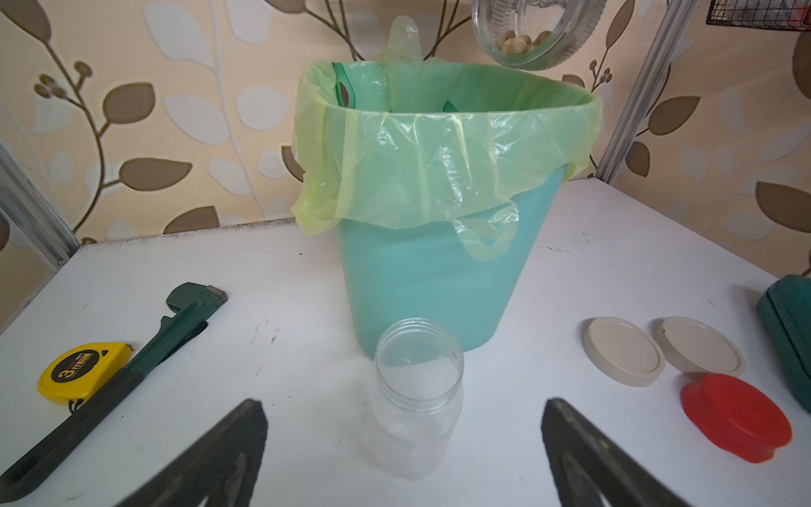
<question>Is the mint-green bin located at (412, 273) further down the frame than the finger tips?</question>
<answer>No.</answer>
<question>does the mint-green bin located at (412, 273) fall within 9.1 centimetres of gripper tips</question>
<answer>no</answer>
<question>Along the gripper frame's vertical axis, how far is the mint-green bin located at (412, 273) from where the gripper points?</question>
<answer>Go 2.9 centimetres down.</answer>
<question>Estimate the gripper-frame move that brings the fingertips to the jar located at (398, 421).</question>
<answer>You'd move 0.4 centimetres left, 8.9 centimetres down and 5.7 centimetres forward.</answer>
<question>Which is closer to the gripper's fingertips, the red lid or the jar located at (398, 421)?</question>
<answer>It's the jar that's closer.</answer>
